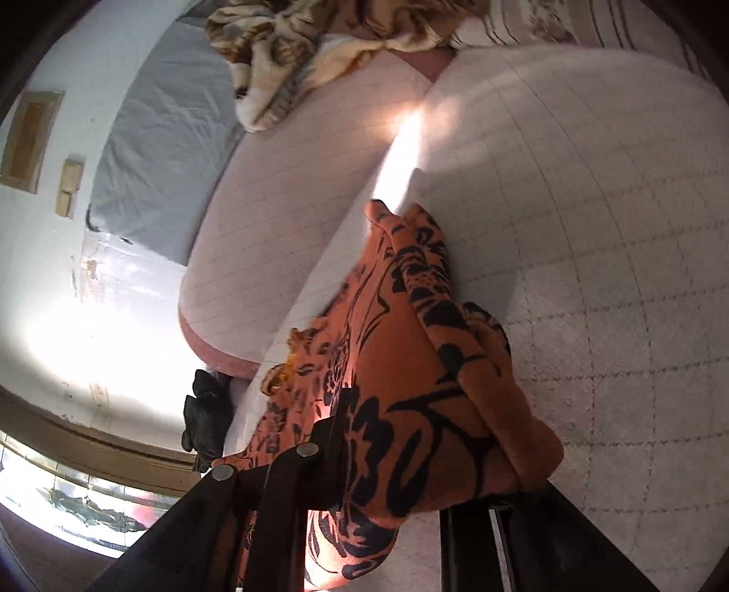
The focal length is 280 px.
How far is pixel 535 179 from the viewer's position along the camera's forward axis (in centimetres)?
15.5

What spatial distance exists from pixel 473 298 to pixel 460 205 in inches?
3.36

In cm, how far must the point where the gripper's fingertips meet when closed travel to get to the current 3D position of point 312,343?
19.3

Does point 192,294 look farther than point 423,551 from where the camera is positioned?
Yes

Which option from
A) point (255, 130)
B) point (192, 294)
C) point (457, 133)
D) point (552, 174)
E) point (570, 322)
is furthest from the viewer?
point (192, 294)

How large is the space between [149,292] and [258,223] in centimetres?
57.3

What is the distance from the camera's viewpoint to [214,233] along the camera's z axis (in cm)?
44.3

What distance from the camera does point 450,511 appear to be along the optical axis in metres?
0.06

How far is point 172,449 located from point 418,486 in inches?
57.03

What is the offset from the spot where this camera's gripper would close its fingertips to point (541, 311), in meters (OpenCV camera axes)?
(0.097, -0.042, 0.009)

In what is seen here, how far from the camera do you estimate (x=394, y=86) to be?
0.32 metres

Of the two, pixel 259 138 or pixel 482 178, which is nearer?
pixel 482 178

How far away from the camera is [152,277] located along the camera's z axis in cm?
66.3

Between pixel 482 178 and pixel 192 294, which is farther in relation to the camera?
pixel 192 294

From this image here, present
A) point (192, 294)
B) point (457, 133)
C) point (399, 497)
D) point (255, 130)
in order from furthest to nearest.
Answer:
point (192, 294), point (255, 130), point (457, 133), point (399, 497)

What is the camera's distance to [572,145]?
0.13 meters

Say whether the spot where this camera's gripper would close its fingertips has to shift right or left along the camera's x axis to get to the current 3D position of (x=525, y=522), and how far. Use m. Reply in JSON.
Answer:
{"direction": "right", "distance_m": 0.036}

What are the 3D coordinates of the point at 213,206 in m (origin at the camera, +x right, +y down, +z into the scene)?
(-0.290, -0.216, 0.442)

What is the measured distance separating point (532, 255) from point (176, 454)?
1.47 m

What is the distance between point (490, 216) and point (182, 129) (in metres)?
0.59

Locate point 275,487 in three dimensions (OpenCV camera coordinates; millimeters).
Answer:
(-25, 45, 64)

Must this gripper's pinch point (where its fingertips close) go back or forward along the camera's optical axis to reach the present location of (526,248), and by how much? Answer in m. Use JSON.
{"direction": "forward", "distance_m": 0.025}

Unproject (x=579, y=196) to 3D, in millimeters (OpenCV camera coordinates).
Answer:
(131, -77, 127)

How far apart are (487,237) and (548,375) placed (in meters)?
0.10

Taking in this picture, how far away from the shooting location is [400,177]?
11.86 inches

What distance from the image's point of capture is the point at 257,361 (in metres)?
0.55

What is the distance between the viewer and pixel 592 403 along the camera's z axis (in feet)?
0.33
